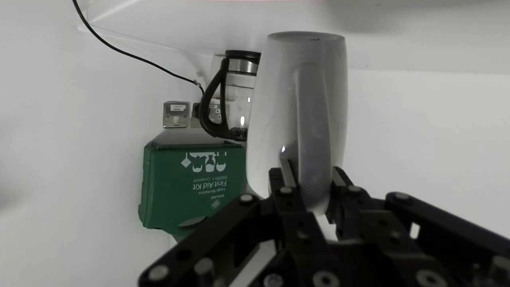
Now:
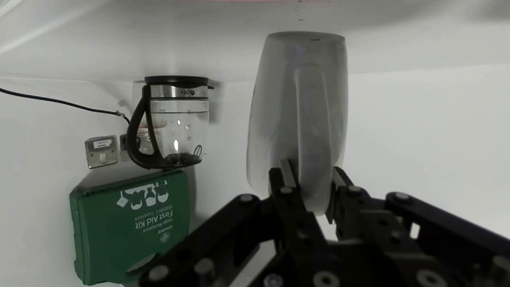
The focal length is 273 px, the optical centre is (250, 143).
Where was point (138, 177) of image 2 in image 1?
[203, 144]
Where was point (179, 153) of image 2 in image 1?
[243, 127]
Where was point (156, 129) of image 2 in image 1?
[227, 102]
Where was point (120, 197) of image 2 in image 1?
[185, 158]
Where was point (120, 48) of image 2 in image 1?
[217, 13]
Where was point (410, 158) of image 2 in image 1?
[496, 176]
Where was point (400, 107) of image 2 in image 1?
[495, 117]
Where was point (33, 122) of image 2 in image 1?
[127, 79]
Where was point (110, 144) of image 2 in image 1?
[184, 110]
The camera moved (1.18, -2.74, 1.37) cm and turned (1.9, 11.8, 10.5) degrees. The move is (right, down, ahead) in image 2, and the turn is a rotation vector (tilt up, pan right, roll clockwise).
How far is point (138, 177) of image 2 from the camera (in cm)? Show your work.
In image 1: (203, 144)
Lens distortion: small
Without the rotation = (203, 144) rotated by (-1.9, -11.8, -10.5) degrees = (144, 168)
Parallax in y = 168 - 177 = -9 px, too small to triangulate
Depth by eye ≈ 85.6 cm
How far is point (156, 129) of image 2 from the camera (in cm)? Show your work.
In image 1: (227, 102)
Lens distortion: small
Without the rotation = (227, 102) rotated by (-1.9, -11.8, -10.5) degrees = (162, 120)
Parallax in y = 120 - 129 = -9 px, too small to triangulate
Depth by eye ≈ 72.0 cm
